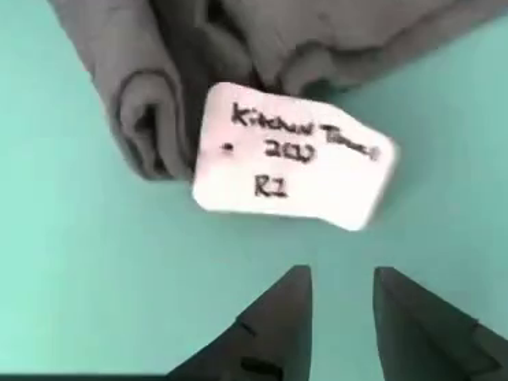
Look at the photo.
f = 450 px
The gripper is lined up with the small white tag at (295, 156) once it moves 0 in left and 1 in up.
